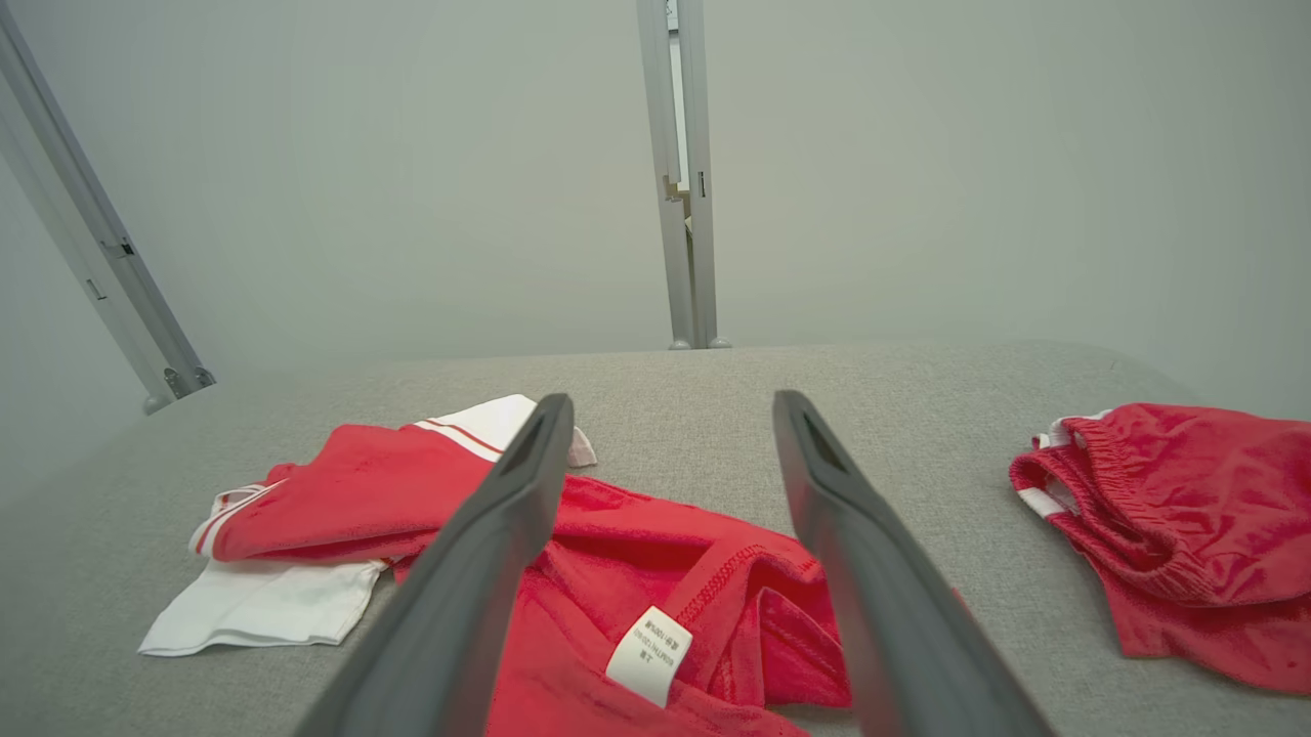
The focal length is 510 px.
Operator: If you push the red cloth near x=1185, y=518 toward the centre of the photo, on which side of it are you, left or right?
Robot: Right.
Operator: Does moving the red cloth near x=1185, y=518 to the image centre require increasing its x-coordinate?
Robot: No.
